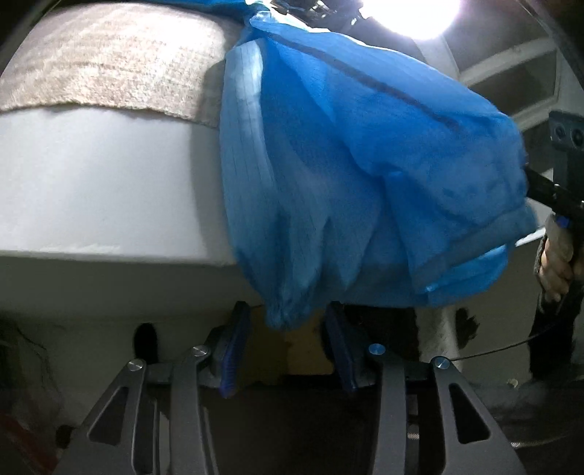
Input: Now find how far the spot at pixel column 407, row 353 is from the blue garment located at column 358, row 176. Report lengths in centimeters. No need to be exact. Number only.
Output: 88
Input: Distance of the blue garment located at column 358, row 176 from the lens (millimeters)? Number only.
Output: 123
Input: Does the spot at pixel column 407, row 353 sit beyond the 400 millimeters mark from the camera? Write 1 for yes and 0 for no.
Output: 1
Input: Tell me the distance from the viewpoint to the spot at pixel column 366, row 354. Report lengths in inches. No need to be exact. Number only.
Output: 3
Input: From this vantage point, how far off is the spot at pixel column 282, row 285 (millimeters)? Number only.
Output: 124
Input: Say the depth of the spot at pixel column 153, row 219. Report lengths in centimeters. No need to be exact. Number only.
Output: 10
